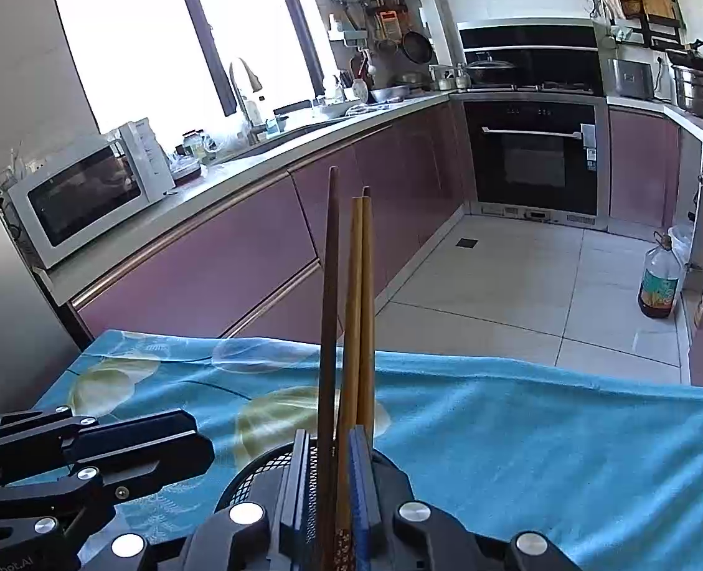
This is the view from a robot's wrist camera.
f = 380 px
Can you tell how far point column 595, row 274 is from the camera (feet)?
5.1 feet.
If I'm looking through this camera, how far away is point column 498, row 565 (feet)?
0.2 feet.
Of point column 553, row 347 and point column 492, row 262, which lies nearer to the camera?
Point column 553, row 347.
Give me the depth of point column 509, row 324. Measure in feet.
4.7 feet.
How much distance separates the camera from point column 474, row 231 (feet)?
7.1 feet.
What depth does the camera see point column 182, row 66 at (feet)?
4.7 feet.
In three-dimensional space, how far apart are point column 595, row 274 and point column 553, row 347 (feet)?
2.0 feet.
